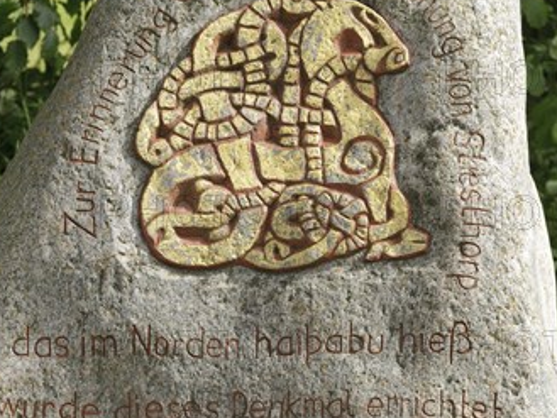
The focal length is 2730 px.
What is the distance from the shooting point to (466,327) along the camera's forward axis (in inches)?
189

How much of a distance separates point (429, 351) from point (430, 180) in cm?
31

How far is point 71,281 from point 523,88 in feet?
2.99

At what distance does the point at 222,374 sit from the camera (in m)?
4.85

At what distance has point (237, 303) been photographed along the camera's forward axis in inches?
192

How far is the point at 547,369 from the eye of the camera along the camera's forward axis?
4.86 metres

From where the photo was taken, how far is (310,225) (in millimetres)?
4887

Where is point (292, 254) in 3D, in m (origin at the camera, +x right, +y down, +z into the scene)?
(0.02, 0.08, 4.89)

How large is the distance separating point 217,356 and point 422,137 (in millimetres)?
538

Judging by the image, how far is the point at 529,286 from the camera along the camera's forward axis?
4848 mm

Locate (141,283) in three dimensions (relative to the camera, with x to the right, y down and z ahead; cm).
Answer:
(-25, 13, 487)

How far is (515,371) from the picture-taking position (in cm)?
480

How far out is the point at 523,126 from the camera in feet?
16.5

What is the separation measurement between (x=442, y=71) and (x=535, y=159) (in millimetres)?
2748

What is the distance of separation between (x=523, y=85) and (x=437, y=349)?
55 centimetres

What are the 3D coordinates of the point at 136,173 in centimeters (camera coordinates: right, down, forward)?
(-26, -6, 493)

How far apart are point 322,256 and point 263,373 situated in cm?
23

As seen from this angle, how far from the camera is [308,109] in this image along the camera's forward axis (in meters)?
4.95
